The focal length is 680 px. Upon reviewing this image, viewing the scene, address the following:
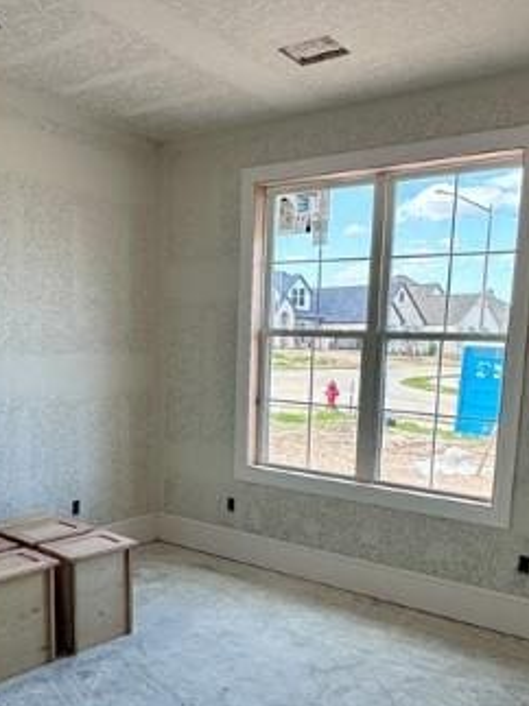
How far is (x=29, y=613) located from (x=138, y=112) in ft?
9.18

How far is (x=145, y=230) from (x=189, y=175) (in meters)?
0.44

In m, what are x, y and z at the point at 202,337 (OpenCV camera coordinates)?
(-0.42, -0.06, 4.50)

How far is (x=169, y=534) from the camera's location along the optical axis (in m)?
4.60

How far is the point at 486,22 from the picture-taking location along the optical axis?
293 centimetres

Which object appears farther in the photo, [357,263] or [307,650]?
[357,263]

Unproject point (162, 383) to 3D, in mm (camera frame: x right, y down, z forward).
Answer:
(-707, 253, 4684)

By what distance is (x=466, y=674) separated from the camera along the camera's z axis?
2.79 meters

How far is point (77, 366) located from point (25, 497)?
0.84m

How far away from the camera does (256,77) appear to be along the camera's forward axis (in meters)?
3.56

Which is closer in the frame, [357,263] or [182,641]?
[182,641]

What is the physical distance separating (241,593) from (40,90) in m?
2.91

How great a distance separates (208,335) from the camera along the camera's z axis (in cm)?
447

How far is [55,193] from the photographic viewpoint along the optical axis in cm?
399

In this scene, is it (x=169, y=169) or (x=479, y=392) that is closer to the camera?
(x=479, y=392)

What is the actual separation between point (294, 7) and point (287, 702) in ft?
8.84

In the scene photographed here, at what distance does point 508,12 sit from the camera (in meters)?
2.84

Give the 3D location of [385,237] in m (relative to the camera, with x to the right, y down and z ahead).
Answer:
(0.65, -0.58, 3.81)

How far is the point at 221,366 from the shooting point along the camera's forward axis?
440 cm

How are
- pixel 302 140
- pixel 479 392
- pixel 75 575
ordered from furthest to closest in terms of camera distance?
1. pixel 302 140
2. pixel 479 392
3. pixel 75 575

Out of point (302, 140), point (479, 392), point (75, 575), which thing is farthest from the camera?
point (302, 140)

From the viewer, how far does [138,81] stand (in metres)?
3.63

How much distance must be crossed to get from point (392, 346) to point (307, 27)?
1599 mm
